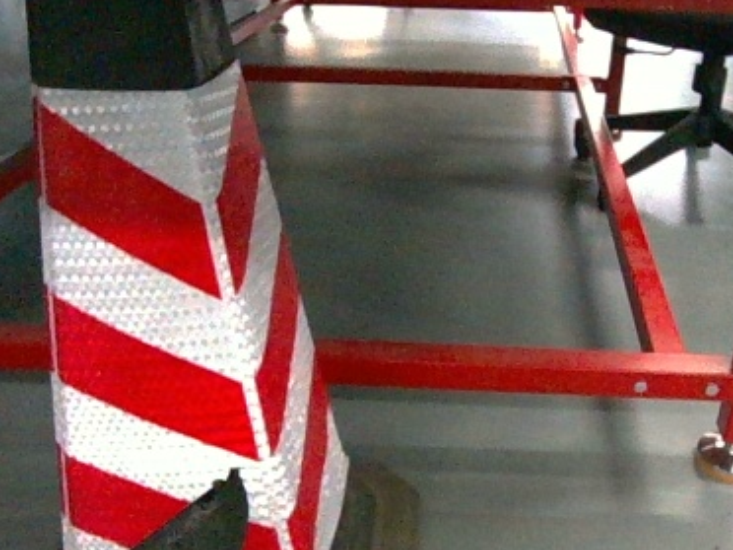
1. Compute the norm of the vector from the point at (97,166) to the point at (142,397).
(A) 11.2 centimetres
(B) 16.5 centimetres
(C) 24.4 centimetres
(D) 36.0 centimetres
B
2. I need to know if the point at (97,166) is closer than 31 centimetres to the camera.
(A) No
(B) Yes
A
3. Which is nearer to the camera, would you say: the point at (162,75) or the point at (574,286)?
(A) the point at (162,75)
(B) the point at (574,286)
A
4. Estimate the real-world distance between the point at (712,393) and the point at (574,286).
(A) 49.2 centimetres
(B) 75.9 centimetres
A
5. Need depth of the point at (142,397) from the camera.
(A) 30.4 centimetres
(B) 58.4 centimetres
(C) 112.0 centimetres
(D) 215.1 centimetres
B
